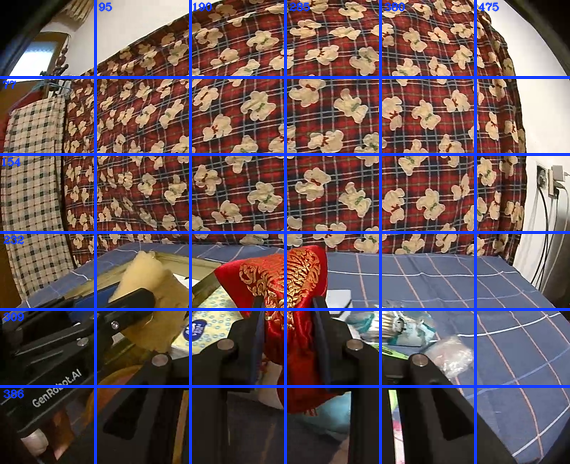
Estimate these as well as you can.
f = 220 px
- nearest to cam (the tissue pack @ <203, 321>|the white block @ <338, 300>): The tissue pack
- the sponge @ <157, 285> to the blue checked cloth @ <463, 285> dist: 0.464 metres
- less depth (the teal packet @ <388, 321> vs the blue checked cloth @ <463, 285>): The teal packet
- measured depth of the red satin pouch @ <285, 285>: 0.117 metres
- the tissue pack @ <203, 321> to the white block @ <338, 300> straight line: 0.157 metres
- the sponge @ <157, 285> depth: 0.134 metres
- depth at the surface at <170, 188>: 0.505 metres
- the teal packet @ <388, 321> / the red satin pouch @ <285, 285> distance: 0.150 metres
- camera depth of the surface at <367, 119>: 0.384 metres
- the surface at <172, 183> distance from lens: 0.498 metres
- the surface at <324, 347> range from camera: 0.081 metres
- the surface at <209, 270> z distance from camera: 0.345 metres
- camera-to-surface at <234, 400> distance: 0.156 metres
